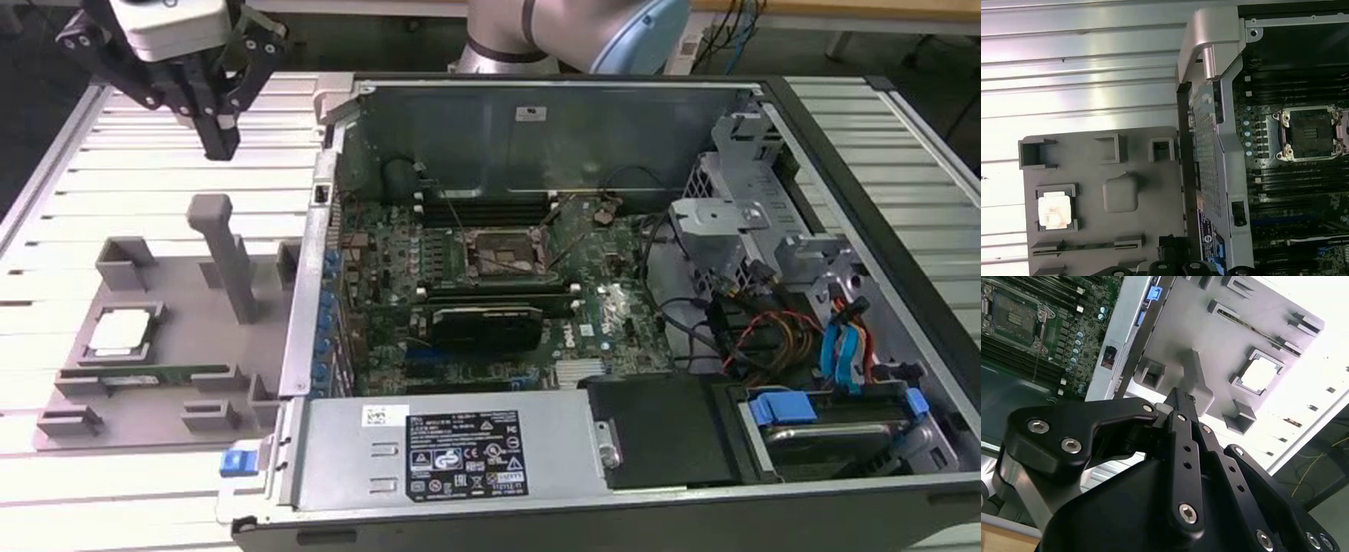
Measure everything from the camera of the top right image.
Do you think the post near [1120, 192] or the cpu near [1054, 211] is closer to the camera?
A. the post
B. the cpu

A

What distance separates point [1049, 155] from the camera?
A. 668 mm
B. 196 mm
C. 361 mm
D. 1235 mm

C

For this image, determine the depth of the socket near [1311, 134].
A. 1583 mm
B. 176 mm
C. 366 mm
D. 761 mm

C

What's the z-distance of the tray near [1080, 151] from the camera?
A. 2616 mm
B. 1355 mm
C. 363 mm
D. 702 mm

C

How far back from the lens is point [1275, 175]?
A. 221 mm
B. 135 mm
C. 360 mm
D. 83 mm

C

